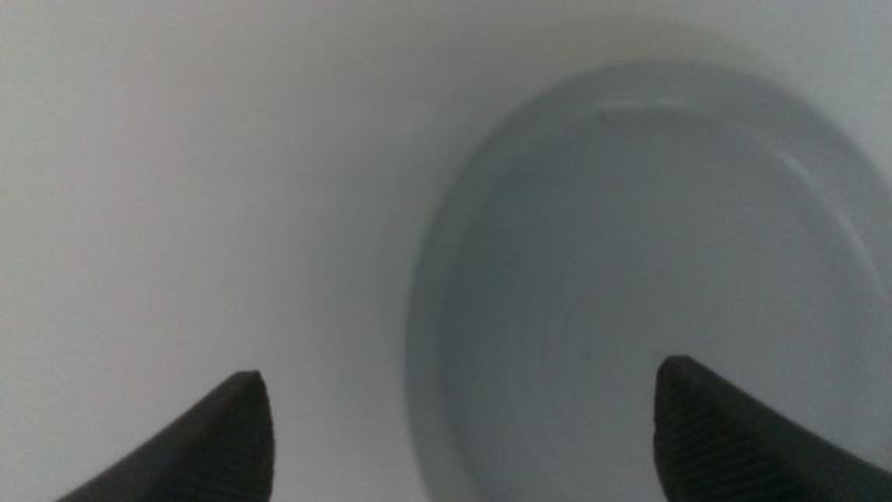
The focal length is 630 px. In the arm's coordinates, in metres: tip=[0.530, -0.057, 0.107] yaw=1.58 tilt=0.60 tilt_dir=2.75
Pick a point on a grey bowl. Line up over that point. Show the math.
Grey bowl: pixel (655, 279)
Where the gripper would land: (402, 390)
Gap right in the image ≈ 0.087 m
Gap up in the image ≈ 0.033 m
Image right, in the arm's axes = (cos(yaw), sin(yaw)) = (cos(1.58), sin(1.58)) = (-0.009, 1.000)
Image up, in the arm's axes = (-sin(yaw), cos(yaw)) = (-1.000, -0.009)
Move = gap right × image right + gap up × image up = 0.087 × (-0.009, 1.000) + 0.033 × (-1.000, -0.009) = (-0.034, 0.087) m
New position = tip + move = (0.530, -0.057) + (-0.034, 0.087) = (0.496, 0.030) m
Distance to move = √((-0.034)² + 0.087²) = 0.093 m
Lined up before the move (within 0.02 m)? 0.093 ≥ 0.02, so no
